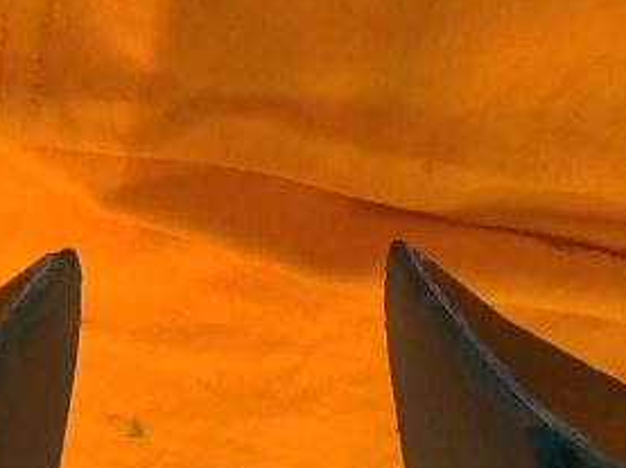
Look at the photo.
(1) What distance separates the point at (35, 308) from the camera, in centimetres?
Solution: approx. 11.5 centimeters
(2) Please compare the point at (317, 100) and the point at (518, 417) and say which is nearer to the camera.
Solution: the point at (518, 417)
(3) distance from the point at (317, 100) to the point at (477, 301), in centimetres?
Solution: approx. 6.2 centimeters
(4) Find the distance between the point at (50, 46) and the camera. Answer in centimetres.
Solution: approx. 16.2 centimeters
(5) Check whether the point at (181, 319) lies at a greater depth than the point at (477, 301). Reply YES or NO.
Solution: YES
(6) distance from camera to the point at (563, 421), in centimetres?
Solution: approx. 8.2 centimeters
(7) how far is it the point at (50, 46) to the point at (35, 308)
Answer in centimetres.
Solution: approx. 6.7 centimeters
